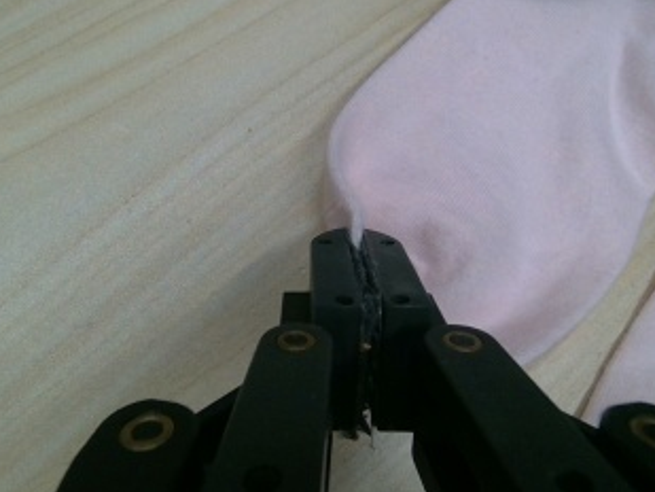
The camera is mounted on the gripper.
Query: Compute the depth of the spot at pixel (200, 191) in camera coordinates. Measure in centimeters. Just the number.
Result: 11.5
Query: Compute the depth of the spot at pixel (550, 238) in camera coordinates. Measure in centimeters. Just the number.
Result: 12.7
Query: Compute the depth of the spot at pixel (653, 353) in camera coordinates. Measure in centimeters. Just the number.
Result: 12.1
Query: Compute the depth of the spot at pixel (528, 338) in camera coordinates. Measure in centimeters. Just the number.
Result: 11.9
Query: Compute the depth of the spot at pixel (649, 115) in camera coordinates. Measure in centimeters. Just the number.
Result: 14.1
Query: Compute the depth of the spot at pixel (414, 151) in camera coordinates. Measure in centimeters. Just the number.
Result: 12.7
